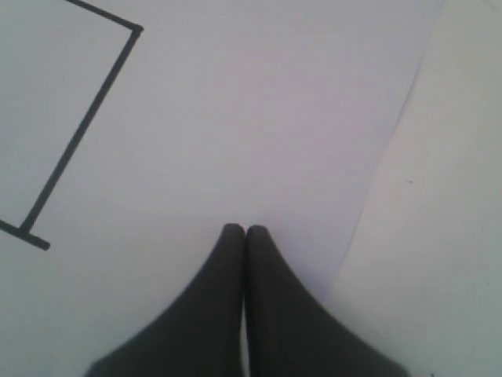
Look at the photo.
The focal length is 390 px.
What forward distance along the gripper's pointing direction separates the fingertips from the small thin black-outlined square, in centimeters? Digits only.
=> 1.4
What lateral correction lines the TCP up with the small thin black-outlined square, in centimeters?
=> left: 7.5
